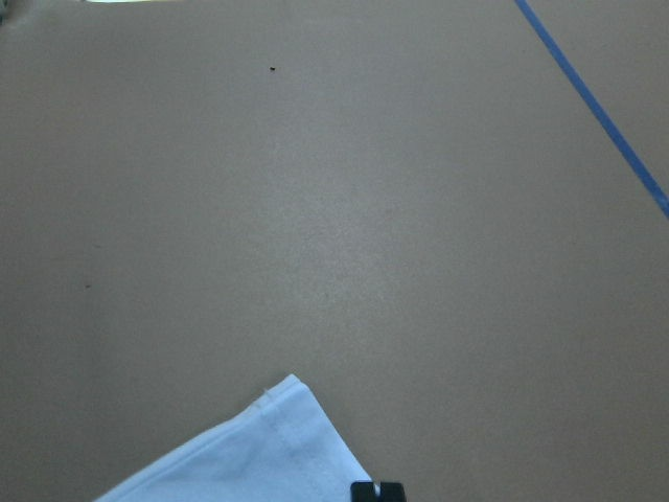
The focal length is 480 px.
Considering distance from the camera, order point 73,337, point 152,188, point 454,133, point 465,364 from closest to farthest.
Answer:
1. point 73,337
2. point 465,364
3. point 152,188
4. point 454,133

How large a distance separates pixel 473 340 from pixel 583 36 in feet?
1.01

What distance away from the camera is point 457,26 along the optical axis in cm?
37.6

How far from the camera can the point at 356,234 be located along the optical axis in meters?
0.26

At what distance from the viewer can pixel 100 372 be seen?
0.657ft

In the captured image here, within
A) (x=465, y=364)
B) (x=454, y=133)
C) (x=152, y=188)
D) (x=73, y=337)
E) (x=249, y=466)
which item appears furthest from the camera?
(x=454, y=133)

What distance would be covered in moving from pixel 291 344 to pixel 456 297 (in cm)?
8.8

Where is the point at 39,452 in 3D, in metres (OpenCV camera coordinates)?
(-0.112, 0.077, 0.181)

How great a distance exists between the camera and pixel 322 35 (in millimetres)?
343

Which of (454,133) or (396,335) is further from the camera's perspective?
(454,133)

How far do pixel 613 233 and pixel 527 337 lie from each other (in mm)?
99

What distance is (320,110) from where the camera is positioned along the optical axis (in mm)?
303

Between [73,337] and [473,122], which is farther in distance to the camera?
[473,122]

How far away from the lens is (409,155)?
295 mm

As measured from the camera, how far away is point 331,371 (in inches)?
8.51

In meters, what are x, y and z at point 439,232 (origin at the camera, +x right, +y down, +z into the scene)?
(0.057, -0.009, 0.267)

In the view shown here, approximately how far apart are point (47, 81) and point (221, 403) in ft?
0.71

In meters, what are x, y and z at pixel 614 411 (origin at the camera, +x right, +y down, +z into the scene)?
(0.131, 0.076, 0.227)

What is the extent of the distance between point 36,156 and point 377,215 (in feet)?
0.60

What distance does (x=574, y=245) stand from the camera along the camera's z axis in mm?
278

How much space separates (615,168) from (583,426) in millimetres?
180

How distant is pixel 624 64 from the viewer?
1.266 feet

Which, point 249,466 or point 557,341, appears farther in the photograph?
point 557,341
